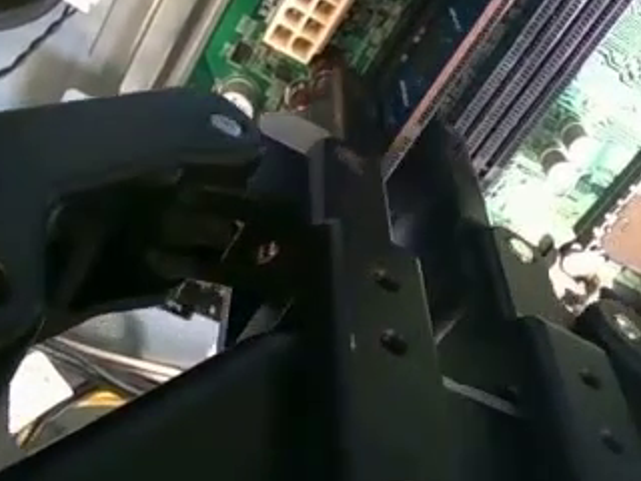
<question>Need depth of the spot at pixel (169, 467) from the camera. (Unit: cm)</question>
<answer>Estimated at 6.9 cm.</answer>
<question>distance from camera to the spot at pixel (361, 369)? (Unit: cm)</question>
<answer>Depth: 7.7 cm.</answer>
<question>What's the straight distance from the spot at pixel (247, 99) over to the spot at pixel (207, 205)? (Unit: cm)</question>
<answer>6.2 cm</answer>
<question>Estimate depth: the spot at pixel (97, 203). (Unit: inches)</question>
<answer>Looks like 3.4 in.</answer>
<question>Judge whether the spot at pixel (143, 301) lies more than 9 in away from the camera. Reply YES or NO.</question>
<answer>NO</answer>
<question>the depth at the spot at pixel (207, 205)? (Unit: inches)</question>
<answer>4.0 in.</answer>
